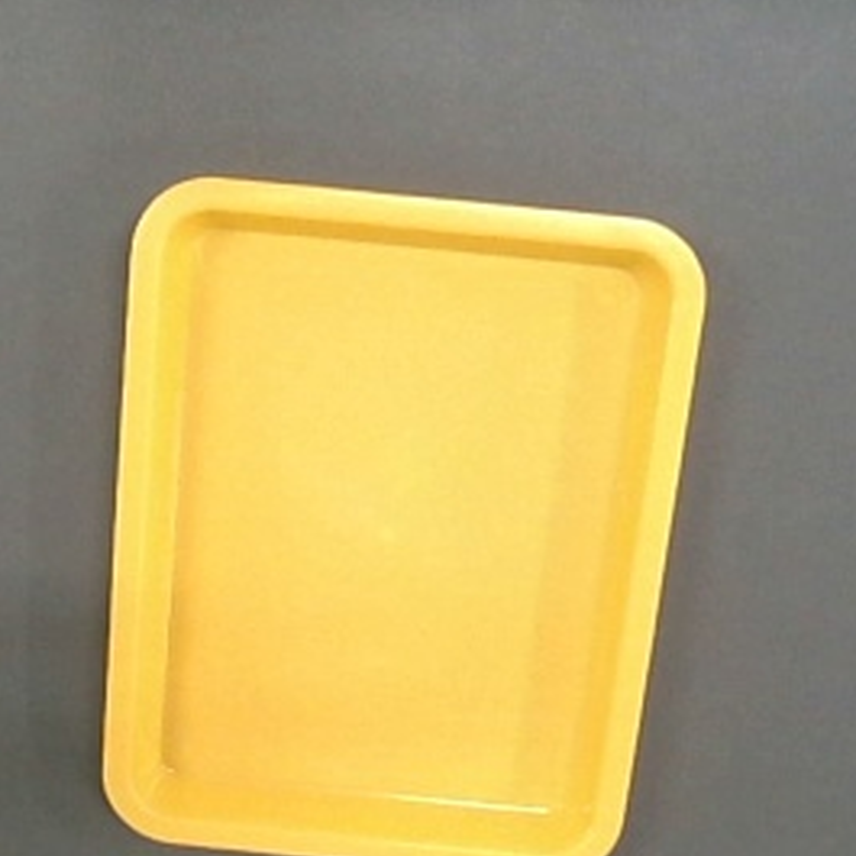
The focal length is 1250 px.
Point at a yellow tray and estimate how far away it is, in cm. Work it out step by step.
Location: (405, 528)
Edge pixels: (118, 503), (668, 558)
Span in pixels = sqrt((668 - 118)^2 + (558 - 503)^2) = 553 px
Physical span: about 26.6 cm
Depth = focal length * physical span / span in pixels = 1250 * 26.6 / 553 = 60.1 cm
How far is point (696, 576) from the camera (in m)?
0.630
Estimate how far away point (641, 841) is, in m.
0.663
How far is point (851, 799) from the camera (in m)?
0.653
